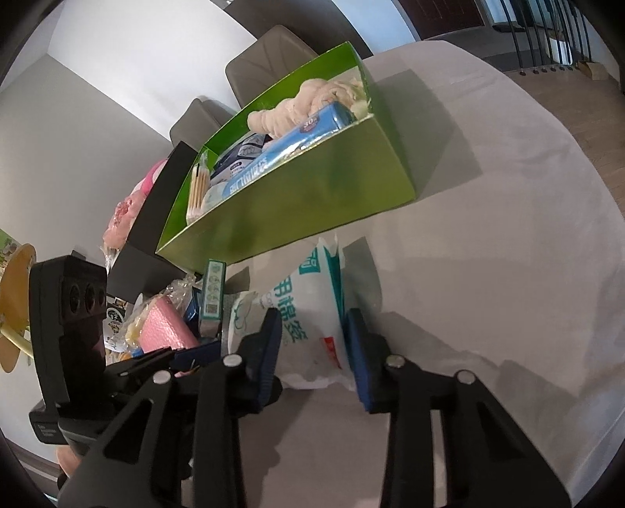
Find the distance between the spot at pixel (122, 297) and the spot at pixel (162, 138). Report lengths in centimetres.
131.8 cm
the camera and the spot at pixel (468, 373) less than 10 cm apart?
yep
What's the depth of the spot at pixel (178, 299) in this frame, in centimetres?
23.7 cm
